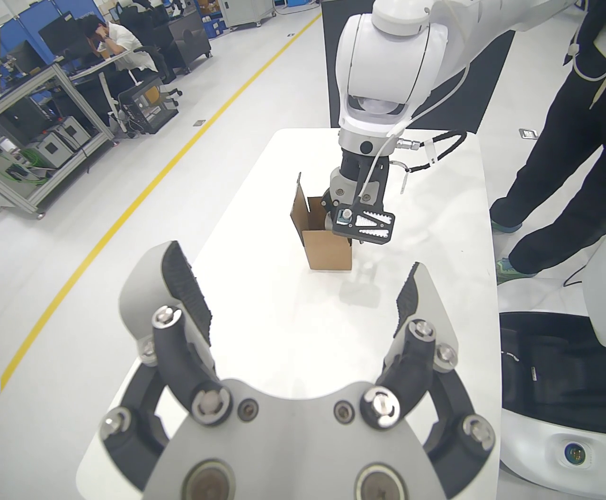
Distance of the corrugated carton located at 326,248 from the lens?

I'd say 15.6 in.

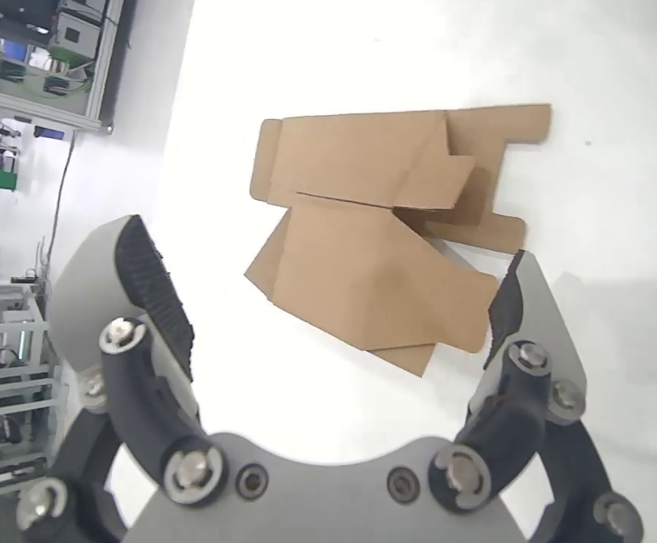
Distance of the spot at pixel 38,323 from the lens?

I'd say 124.9 in.

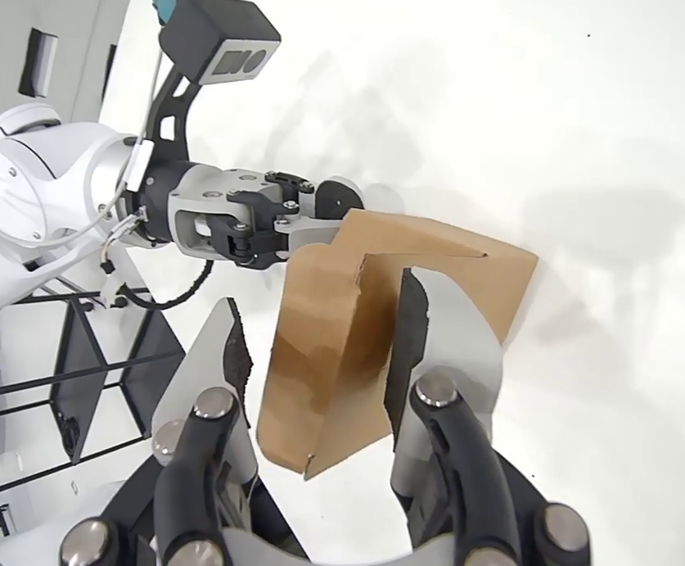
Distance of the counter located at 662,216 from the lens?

I'd say 7.3 in.

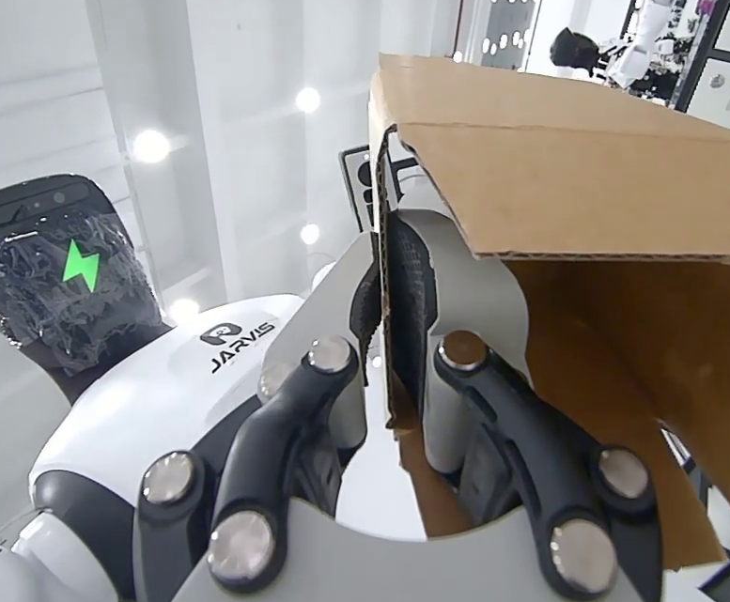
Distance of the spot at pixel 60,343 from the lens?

I'd say 19.2 in.

